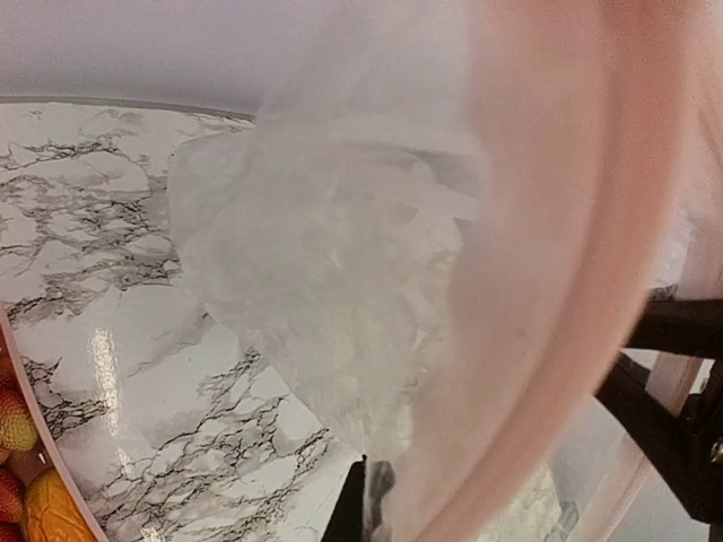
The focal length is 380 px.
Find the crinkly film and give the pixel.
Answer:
(339,282)

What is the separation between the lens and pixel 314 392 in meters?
0.340

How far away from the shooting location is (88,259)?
265mm

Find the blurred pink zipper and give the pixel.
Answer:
[542, 282]

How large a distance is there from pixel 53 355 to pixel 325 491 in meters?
0.261

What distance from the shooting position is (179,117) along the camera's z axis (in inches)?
15.08

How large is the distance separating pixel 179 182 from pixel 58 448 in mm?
273

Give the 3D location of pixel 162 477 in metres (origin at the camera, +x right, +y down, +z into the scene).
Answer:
(-0.158, 0.152, 0.235)

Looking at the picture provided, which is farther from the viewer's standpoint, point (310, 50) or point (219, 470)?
point (310, 50)

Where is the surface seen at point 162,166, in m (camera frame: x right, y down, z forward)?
(-0.215, -0.117, 0.347)

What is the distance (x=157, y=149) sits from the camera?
0.350m

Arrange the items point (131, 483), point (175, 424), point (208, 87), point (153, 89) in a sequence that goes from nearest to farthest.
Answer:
1. point (131, 483)
2. point (175, 424)
3. point (153, 89)
4. point (208, 87)

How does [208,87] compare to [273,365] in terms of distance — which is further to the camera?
[208,87]

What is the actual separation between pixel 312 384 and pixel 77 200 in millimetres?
281

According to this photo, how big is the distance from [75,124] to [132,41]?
107 millimetres

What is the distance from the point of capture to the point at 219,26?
1.088 feet

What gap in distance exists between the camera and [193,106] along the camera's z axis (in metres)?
0.406

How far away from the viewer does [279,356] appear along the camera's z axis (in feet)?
1.113

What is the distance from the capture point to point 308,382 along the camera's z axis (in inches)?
13.39
